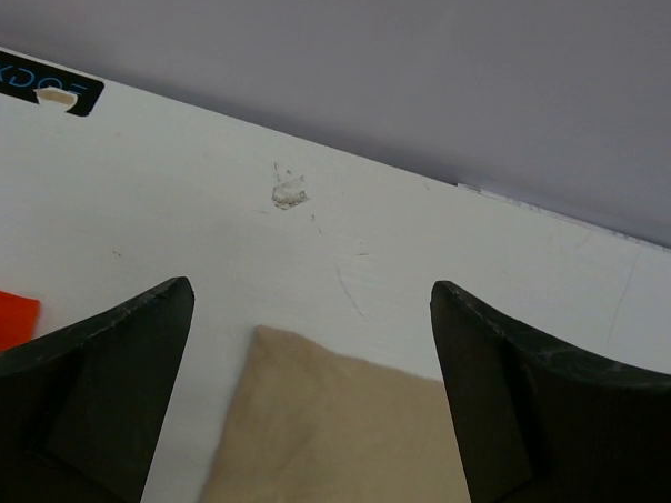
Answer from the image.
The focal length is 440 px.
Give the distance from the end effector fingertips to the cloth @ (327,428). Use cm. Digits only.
15.0
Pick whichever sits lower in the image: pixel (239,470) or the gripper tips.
pixel (239,470)
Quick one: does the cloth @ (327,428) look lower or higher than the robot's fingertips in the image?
lower
